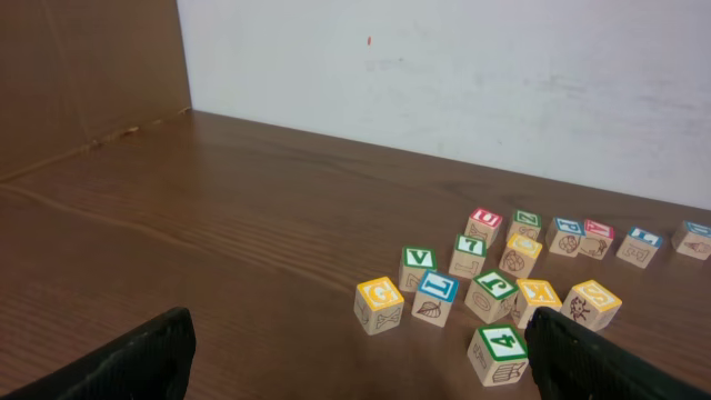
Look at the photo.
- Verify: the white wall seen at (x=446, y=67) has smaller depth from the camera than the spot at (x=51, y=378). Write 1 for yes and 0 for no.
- 0
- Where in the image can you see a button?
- I can't tell, because I don't see any button.
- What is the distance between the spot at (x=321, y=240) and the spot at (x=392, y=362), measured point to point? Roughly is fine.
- It's about 16 centimetres.
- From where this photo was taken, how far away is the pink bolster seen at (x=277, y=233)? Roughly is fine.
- I don't see the pink bolster anywhere in the frame.
